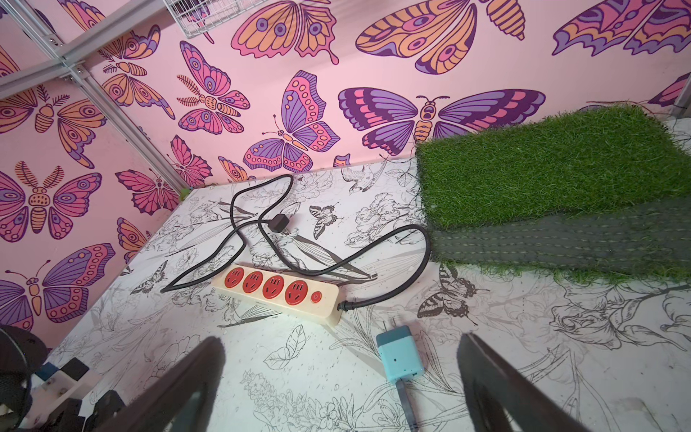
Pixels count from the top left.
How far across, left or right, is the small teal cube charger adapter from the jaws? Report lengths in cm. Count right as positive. 6.4
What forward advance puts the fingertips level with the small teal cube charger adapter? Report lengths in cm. 11.0
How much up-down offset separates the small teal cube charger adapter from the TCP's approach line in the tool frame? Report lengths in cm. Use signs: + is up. -16.3
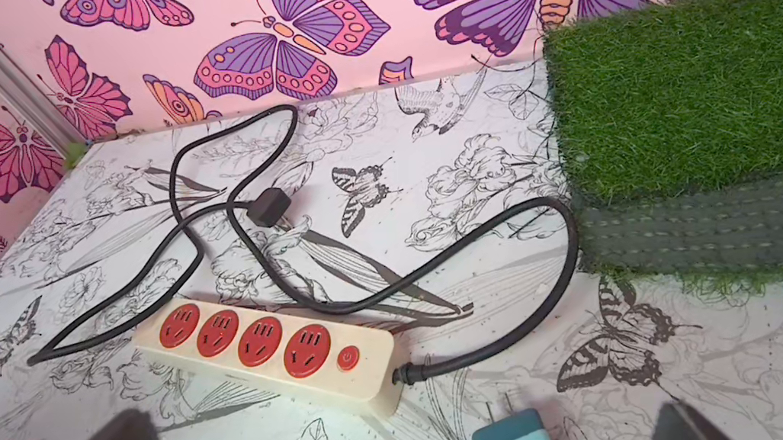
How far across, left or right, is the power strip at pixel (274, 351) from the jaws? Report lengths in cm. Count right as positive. -9.7
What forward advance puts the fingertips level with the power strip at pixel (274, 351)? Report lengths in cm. 21.2
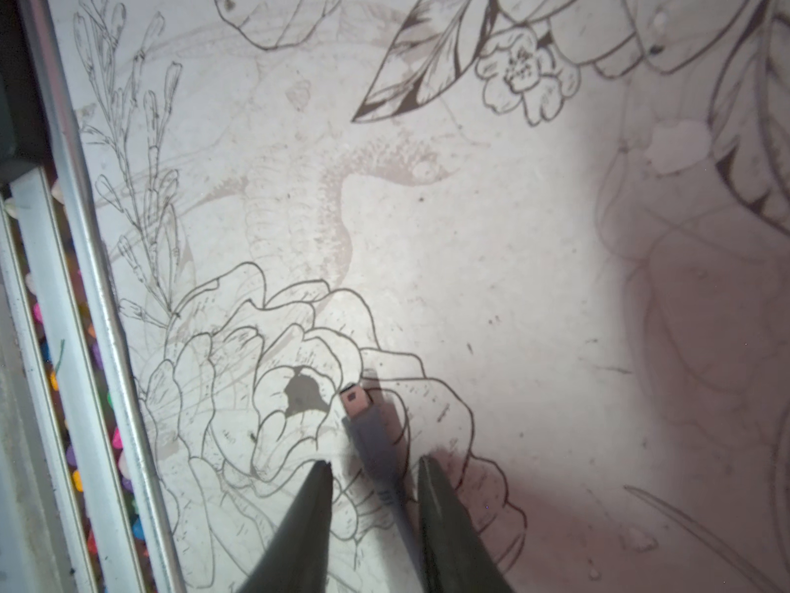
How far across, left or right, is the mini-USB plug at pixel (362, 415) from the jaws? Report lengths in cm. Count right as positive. -0.4
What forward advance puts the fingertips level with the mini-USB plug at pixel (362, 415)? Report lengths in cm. 0.9
